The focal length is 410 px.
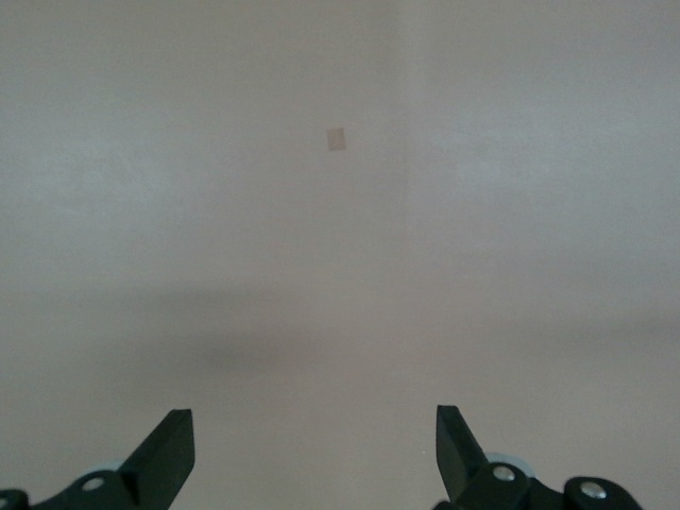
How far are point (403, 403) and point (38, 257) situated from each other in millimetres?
569

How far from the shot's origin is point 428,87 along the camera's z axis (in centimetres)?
54.8

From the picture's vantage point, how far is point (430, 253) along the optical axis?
1.887 feet

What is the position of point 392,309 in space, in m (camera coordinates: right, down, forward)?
(0.070, 0.071, 0.586)

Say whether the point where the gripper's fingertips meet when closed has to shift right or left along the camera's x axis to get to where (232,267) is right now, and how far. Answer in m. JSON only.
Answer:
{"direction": "left", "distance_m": 0.147}

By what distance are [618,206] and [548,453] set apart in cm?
37.1

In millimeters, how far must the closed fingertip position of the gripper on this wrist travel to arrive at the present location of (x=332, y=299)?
422

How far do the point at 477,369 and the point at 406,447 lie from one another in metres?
0.159

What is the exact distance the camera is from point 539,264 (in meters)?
0.573

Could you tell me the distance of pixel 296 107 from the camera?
555 millimetres

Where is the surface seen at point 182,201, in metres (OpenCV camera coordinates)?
(-0.226, -0.082, 0.575)

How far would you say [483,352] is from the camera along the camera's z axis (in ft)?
1.938

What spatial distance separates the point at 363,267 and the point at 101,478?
19.10 inches

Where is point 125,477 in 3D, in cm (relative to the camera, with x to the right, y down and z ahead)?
(-6.0, 6.1, 11.4)

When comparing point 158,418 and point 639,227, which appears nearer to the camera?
point 639,227

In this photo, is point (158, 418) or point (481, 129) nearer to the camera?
point (481, 129)

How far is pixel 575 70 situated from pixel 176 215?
57.4 cm

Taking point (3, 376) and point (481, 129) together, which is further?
point (3, 376)

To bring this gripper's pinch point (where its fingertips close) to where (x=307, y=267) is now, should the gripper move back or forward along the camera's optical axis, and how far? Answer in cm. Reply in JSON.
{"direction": "forward", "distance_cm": 41.8}

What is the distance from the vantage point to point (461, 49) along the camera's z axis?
21.29 inches

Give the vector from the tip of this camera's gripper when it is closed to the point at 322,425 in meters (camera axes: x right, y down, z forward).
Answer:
(-0.021, 0.184, 0.446)

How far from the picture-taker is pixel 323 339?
594mm

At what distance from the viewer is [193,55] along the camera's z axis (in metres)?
0.550

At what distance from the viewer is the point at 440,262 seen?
0.576 meters

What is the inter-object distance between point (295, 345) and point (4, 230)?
1.473ft
